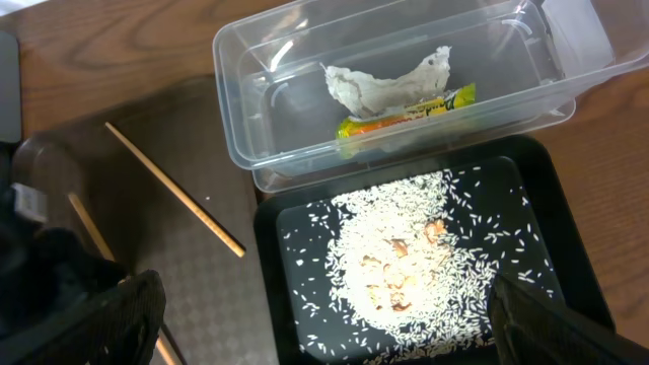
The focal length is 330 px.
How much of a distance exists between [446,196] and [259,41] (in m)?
0.236

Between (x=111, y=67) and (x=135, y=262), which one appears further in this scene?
(x=111, y=67)

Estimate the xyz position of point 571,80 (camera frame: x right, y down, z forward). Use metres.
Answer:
(0.180, -0.072, 0.235)

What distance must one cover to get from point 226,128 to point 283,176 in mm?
98

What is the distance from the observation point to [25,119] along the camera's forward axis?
426 millimetres

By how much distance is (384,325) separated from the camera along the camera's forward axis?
0.313 meters

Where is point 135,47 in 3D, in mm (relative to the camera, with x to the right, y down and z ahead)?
(-239, -172, 419)

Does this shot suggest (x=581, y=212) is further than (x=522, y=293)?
Yes

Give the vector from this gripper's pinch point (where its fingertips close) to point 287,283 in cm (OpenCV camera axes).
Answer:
(-3.5, 7.0, 24.3)

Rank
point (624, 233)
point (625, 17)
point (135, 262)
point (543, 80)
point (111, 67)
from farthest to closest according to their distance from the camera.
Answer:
point (111, 67) → point (135, 262) → point (543, 80) → point (624, 233) → point (625, 17)

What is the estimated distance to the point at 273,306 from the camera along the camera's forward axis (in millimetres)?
315

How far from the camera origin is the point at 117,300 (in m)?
0.075

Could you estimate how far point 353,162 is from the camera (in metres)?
0.340

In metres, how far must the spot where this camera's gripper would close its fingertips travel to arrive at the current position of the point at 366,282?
0.242

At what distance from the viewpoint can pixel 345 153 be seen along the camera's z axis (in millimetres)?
290

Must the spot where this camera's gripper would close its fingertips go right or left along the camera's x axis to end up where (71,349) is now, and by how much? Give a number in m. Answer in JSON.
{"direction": "left", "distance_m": 0.048}

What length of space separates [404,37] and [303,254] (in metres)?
0.261

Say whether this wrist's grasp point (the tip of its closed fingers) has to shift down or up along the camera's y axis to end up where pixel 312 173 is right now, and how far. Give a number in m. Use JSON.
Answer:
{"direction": "up", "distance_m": 0.042}

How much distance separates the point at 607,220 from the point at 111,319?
390mm

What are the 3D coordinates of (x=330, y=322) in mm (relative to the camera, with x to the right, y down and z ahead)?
(8, 140, 323)

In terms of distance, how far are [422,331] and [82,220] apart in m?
0.397

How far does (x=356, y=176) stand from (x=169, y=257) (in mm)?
223

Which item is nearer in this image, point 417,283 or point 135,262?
point 417,283

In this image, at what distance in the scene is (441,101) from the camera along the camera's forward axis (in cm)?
31.6

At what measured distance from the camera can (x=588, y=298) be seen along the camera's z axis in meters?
0.269

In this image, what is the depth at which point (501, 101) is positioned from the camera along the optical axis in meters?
0.242

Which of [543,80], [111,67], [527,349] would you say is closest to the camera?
[527,349]
